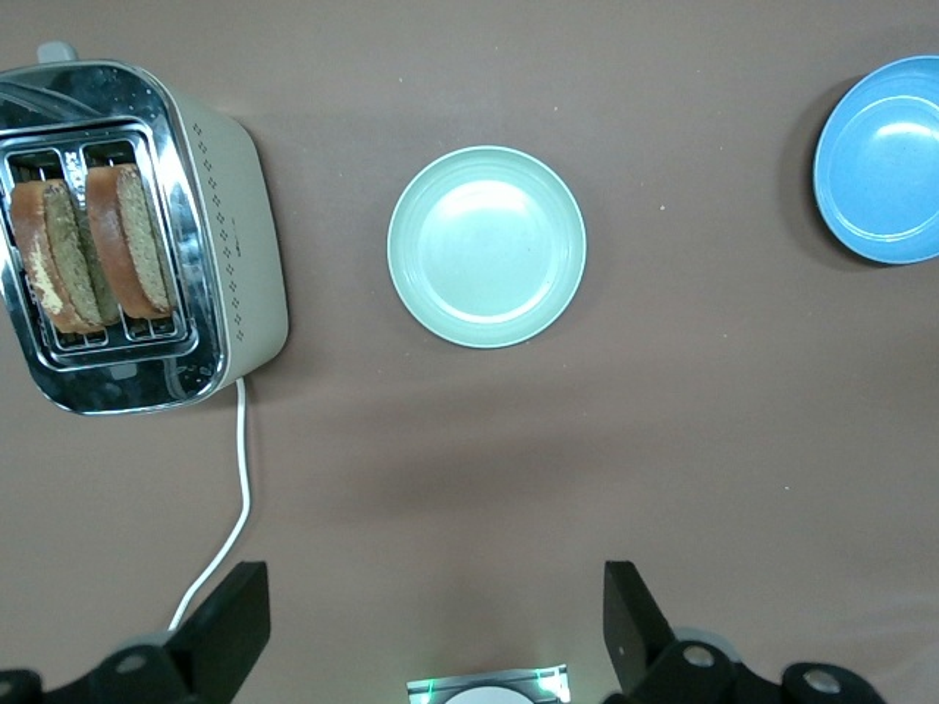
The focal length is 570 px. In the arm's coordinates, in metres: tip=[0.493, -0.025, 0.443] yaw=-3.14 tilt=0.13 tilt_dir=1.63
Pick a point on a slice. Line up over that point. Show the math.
Slice: at (128, 245)
Going straight down, the gripper lands at: (460, 326)
Gap right in the image ~ -0.218 m
Gap up in the image ~ 0.091 m
Image right, in the arm's axes = (cos(yaw), sin(yaw)) = (cos(-3.14), sin(-3.14)) = (-1.000, -0.002)
Image up, in the arm's axes = (-sin(yaw), cos(yaw)) = (0.002, -1.000)
Move = gap right * image right + gap up * image up = -0.218 * (-1.000, -0.002) + 0.091 * (0.002, -1.000) = (0.218, -0.091) m
Goal = tip + move = (0.493, -0.025) + (0.218, -0.091) = (0.711, -0.116) m
Distance to move = sqrt(0.218**2 + (-0.091)**2) = 0.236 m
Lined up already (within 0.02 m)? 0.236 >= 0.02, so no
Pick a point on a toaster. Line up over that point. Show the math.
Toaster: at (77, 116)
Going straight down, the gripper lands at: (460, 326)
Gap right in the image ~ -0.258 m
Gap up in the image ~ 0.178 m
Image right, in the arm's axes = (cos(yaw), sin(yaw)) = (cos(-3.14), sin(-3.14)) = (-1.000, -0.002)
Image up, in the arm's axes = (-sin(yaw), cos(yaw)) = (0.002, -1.000)
Move = gap right * image right + gap up * image up = -0.258 * (-1.000, -0.002) + 0.178 * (0.002, -1.000) = (0.258, -0.177) m
Goal = tip + move = (0.493, -0.025) + (0.258, -0.177) = (0.751, -0.202) m
Distance to move = sqrt(0.258**2 + (-0.177)**2) = 0.313 m
Lined up already (within 0.02 m)? 0.313 >= 0.02, so no
